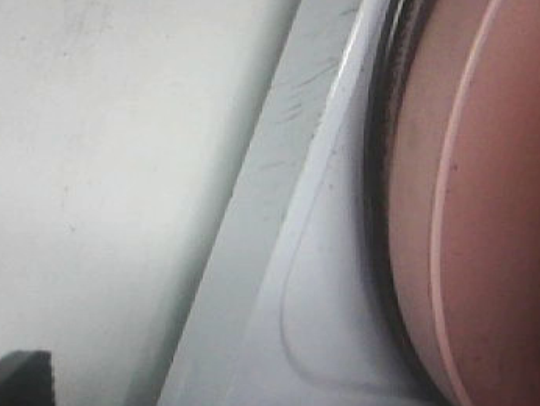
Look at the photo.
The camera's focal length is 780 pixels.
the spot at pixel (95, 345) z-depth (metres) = 0.241
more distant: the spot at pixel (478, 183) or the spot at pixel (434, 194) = spot at pixel (478, 183)
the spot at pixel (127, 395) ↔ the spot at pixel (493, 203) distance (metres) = 0.133
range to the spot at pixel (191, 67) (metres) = 0.238
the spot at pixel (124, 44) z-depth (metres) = 0.225
